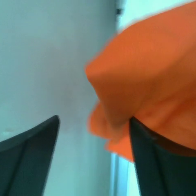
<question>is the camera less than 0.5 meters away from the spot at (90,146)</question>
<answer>yep</answer>
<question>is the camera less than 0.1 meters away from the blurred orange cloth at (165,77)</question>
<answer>nope</answer>
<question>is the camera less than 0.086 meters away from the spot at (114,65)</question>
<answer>nope</answer>
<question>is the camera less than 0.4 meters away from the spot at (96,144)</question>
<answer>yep</answer>
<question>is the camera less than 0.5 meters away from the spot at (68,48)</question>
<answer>yep</answer>
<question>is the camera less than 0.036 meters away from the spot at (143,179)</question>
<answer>nope</answer>
